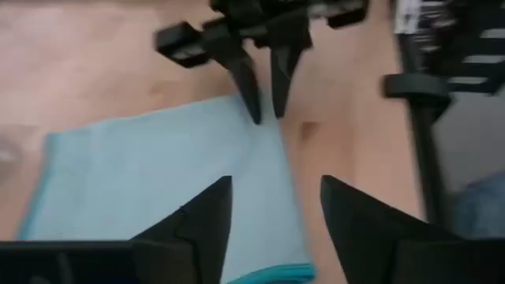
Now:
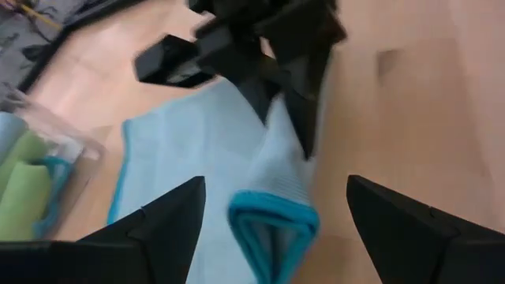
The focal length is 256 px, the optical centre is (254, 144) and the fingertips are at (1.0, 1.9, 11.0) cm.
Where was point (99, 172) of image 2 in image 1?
[13, 177]
